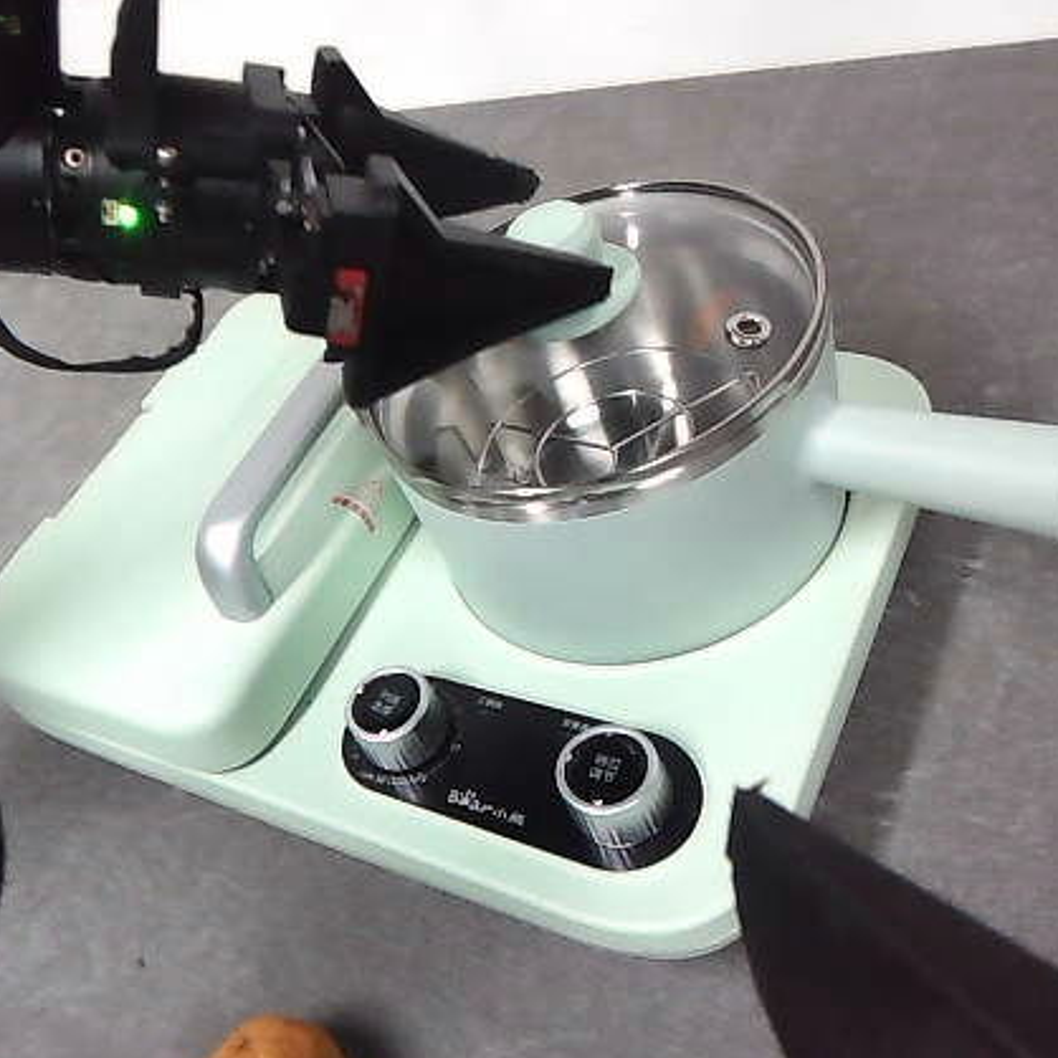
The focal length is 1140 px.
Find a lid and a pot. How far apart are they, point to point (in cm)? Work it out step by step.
Lid: pixel (666, 416), depth ≈ 38.7 cm
Pot: pixel (628, 474), depth ≈ 34.4 cm
Offset in the image plane ≈ 3.2 cm
Depth offset = 38.7 − 34.4 = 4.3 cm
Straight-line distance = √(offset in the image plane² + depth offset²) = √(3.2² + 4.3²) = 5.4 cm
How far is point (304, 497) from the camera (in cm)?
45.6
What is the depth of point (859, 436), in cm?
34.9
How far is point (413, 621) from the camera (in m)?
0.454
